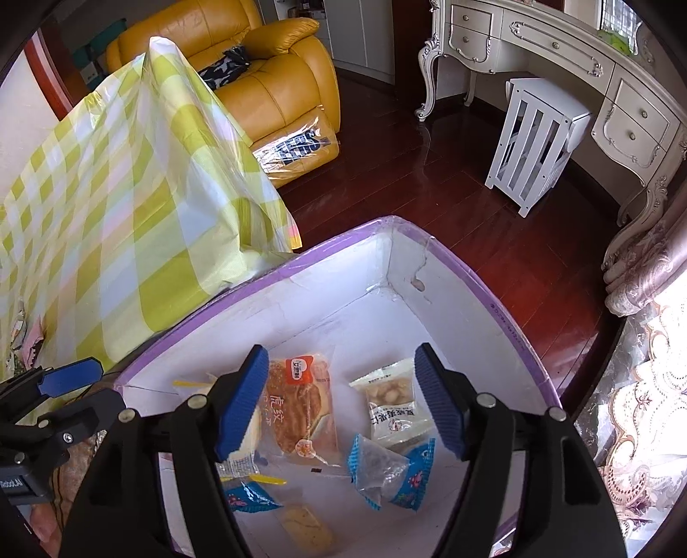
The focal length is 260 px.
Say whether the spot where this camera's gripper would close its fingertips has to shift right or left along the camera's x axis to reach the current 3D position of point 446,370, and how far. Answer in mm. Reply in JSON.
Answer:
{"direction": "right", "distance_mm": 37}

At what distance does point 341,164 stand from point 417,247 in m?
0.990

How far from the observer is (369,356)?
26.1 centimetres

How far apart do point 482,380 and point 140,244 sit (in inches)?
13.09

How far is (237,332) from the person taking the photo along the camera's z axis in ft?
0.720

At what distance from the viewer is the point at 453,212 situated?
896mm

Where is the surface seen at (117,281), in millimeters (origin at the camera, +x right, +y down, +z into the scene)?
(-204, -1, 175)

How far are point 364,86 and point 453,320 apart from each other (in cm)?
190.4

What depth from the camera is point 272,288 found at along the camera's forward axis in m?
0.198

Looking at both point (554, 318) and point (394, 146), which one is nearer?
point (554, 318)

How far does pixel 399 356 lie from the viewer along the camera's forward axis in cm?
25.8

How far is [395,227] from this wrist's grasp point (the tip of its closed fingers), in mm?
110

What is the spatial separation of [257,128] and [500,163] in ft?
2.902

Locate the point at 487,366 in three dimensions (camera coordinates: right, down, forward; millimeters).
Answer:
(120, 69, 186)

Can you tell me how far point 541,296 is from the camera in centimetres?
71.3

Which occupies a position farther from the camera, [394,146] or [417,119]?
[417,119]

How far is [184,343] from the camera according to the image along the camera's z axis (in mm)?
188

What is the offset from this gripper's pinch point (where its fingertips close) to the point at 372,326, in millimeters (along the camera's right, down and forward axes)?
(30, 10, 146)

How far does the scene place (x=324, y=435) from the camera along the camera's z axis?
204mm

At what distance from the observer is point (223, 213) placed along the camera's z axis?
173 mm

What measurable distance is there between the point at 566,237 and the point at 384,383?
108.9 centimetres

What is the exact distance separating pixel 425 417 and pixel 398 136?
1260 mm

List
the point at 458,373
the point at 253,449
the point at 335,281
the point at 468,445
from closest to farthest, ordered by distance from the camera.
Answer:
the point at 468,445, the point at 458,373, the point at 253,449, the point at 335,281

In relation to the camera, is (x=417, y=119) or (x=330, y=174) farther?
(x=417, y=119)

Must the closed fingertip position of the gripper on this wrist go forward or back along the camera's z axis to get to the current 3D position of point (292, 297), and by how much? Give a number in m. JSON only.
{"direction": "forward", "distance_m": 0.091}

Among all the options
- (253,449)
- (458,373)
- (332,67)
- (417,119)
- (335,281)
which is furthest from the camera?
(417,119)

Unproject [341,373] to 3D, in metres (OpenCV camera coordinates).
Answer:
(-0.001, 0.092, 0.256)
